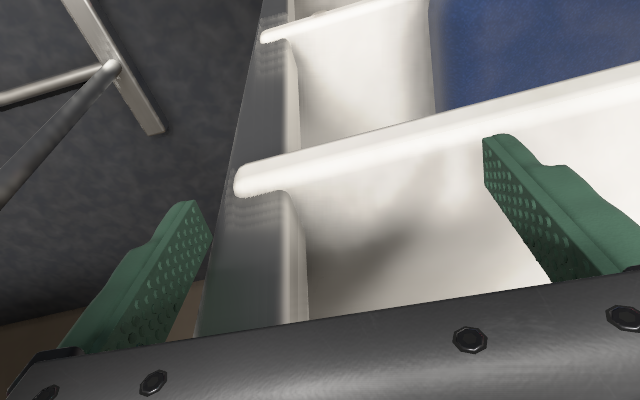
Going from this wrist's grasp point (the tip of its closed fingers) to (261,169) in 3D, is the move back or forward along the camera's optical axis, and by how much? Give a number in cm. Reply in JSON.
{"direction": "forward", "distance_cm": 3.7}

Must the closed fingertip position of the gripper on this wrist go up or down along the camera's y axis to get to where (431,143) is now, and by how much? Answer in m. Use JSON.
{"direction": "up", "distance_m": 0.022}

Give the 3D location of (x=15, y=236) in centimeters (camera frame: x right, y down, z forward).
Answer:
(-104.1, 12.5, 133.0)

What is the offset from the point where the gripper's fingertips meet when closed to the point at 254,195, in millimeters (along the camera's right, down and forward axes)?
(-38, 1, 34)

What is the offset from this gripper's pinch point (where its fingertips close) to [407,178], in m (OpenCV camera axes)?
(0.036, -0.007, 0.033)

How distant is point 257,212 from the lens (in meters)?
0.18

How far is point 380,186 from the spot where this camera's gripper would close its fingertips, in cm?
4.2

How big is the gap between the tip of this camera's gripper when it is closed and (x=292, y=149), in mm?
85

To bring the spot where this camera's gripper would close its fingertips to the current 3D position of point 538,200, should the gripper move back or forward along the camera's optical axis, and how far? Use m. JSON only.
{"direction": "back", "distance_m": 0.052}

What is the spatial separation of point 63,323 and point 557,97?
1.86 meters

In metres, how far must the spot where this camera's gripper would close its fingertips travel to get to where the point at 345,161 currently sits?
0.03

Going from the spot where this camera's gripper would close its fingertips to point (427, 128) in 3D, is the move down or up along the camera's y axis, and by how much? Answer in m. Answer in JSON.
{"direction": "up", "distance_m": 0.030}

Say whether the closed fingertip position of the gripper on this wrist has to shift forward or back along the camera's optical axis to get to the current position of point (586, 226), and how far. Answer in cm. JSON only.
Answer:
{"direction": "back", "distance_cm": 6.6}

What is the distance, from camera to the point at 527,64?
31.0cm

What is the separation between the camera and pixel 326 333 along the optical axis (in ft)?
0.21

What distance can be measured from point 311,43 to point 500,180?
0.29m

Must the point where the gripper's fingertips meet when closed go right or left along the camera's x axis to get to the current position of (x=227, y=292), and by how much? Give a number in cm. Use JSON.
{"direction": "left", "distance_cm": 4.1}

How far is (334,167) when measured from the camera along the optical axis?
18.1 centimetres

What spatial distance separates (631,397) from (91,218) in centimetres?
148.9

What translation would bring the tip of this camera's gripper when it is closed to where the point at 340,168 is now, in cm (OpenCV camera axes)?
(0.3, -1.1, 2.8)
